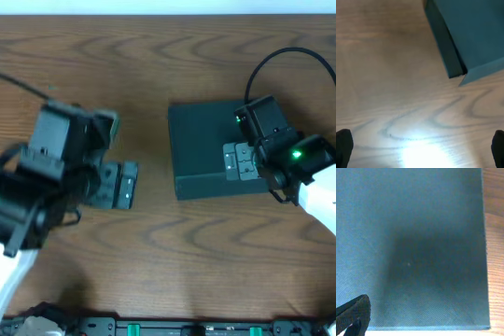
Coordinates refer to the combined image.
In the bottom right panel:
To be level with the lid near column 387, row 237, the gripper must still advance 5.8 centimetres.
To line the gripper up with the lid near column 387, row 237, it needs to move 5.0 centimetres to the left.
